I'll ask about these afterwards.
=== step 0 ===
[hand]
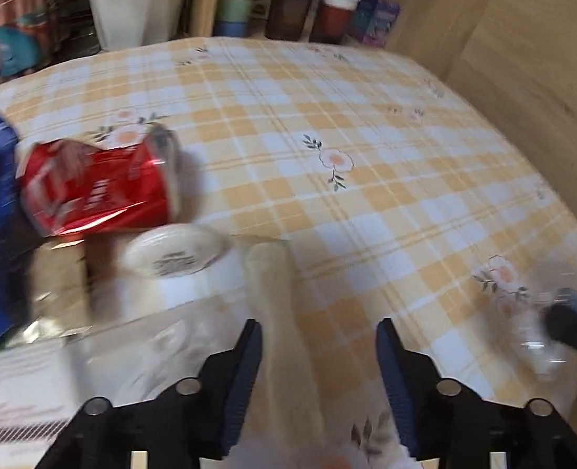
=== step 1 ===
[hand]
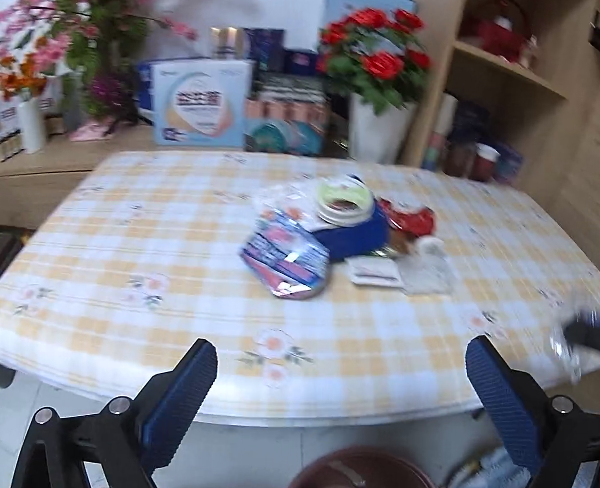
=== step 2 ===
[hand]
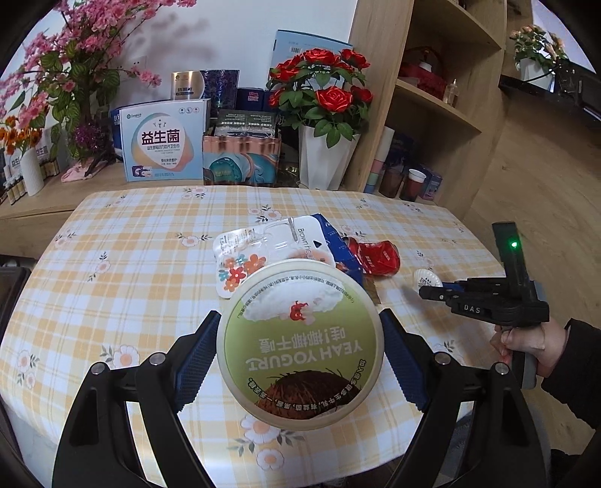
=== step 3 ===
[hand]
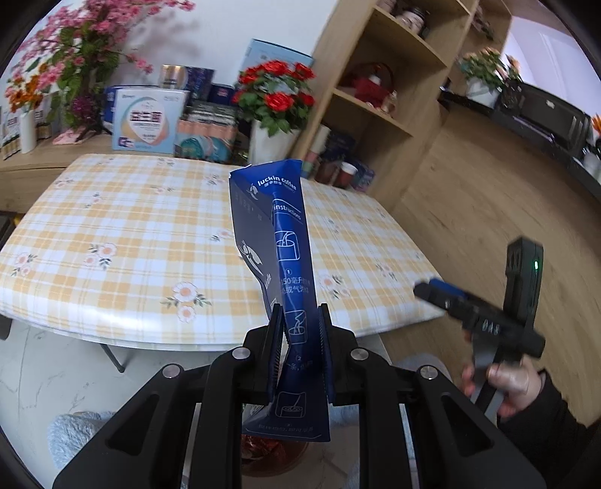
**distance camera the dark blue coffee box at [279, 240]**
Close to 9.9 centimeters.

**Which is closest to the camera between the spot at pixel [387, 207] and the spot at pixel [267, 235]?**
The spot at pixel [267, 235] sits closer.

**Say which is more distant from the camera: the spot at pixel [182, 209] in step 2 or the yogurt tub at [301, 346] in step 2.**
That would be the spot at pixel [182, 209] in step 2.

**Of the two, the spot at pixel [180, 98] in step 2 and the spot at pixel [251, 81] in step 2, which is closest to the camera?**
The spot at pixel [180, 98] in step 2 is in front.

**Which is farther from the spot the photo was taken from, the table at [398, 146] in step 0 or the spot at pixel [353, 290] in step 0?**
the table at [398, 146] in step 0

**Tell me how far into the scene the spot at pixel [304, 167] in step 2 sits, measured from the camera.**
It's roughly 63.4 centimeters from the lens.

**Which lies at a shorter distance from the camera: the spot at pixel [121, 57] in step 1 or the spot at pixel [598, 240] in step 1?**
The spot at pixel [598, 240] in step 1 is closer.

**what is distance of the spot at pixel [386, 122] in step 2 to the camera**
The spot at pixel [386, 122] in step 2 sits about 81.7 centimeters away.

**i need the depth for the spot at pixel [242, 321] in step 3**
Depth: 32.3 centimeters.

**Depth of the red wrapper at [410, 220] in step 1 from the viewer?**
Depth: 47.0 centimeters.

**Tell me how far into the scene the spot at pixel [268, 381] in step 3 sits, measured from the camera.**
6.6 centimeters from the camera.

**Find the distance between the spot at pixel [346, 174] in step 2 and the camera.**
69.4 centimeters or so.

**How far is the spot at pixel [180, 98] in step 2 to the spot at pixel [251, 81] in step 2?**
It's about 28.4 centimeters.

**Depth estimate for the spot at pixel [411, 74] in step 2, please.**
I'd estimate 58.5 centimeters.

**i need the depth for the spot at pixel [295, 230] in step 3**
The depth is 10.1 centimeters.

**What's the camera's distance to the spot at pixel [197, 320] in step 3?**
It's roughly 29.5 centimeters from the lens.

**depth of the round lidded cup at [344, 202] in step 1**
About 43.3 centimeters.

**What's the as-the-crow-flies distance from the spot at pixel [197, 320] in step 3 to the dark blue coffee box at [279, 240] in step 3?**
Somewhere around 25.9 centimeters.

